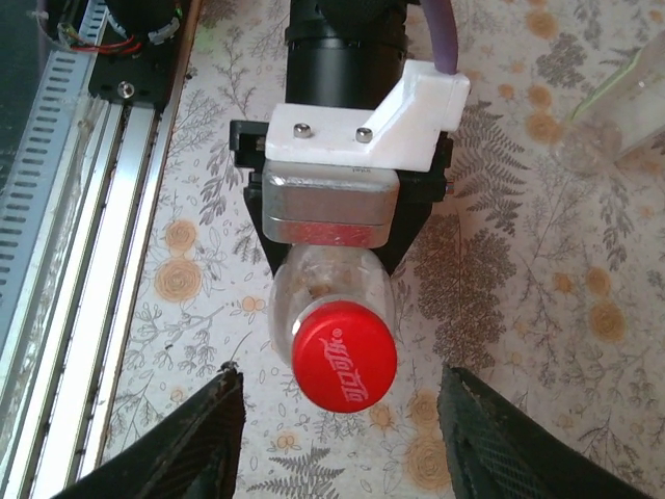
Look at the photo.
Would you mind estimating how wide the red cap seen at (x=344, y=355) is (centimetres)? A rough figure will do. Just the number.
3
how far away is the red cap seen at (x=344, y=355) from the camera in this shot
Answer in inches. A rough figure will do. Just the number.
4
